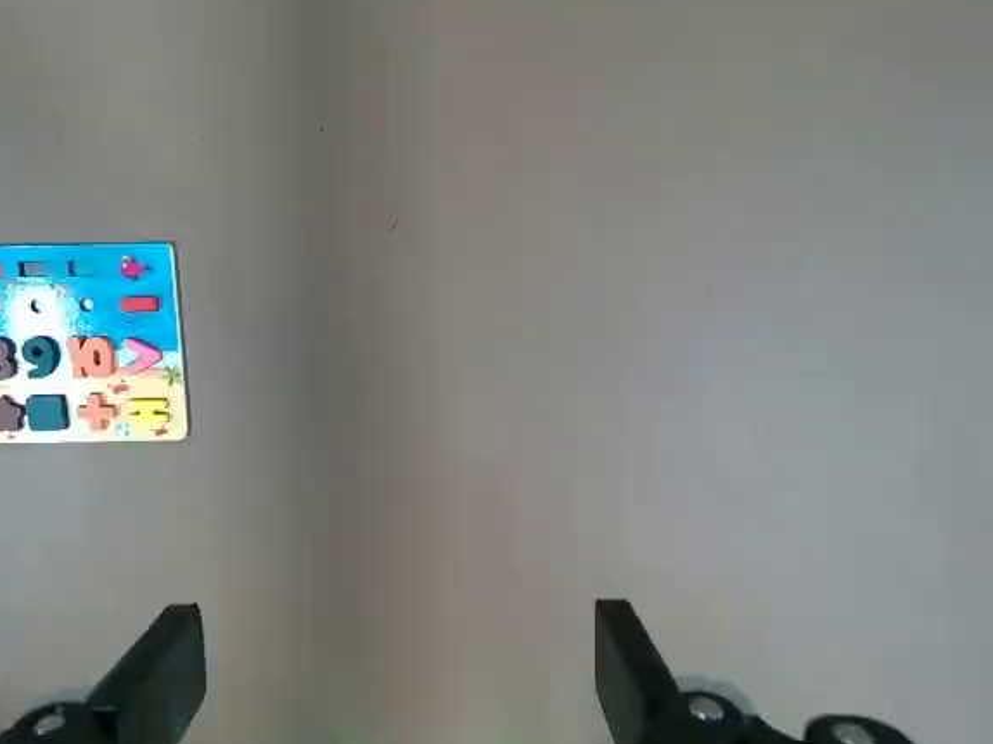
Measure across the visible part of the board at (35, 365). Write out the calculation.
True span ~ 17.8 cm
Endpoints: (34, 246), (37, 442)
Apparent span = sqrt((37 - 34)**2 + (442 - 246)**2) = 196 px
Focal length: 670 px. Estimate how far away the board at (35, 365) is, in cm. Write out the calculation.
Depth = focal length * true span / apparent span = 670 * 17.8 / 196 = 60.8 cm
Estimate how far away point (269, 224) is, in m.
0.59
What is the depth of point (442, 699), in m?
0.66
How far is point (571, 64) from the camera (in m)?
0.56
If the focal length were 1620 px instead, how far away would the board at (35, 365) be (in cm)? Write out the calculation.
Depth = focal length * true span / apparent span = 1620 * 17.8 / 196 = 147.1 cm
